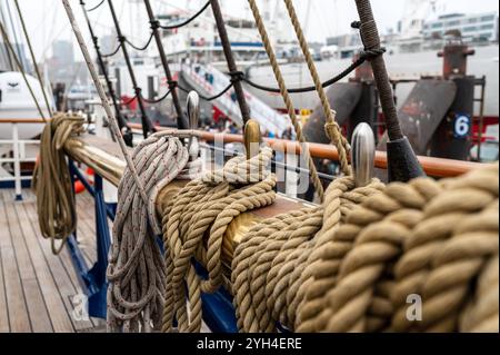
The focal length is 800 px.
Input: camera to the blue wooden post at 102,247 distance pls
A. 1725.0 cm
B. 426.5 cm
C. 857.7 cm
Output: B
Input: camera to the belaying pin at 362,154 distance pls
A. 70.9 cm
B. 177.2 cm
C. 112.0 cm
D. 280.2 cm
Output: B
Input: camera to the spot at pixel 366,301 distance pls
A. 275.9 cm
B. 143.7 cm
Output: B
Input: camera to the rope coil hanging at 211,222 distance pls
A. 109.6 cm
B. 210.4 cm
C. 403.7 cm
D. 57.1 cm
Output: B
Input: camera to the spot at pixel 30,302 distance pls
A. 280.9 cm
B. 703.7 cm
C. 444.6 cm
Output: C
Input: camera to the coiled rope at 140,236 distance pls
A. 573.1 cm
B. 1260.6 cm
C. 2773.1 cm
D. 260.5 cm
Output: D
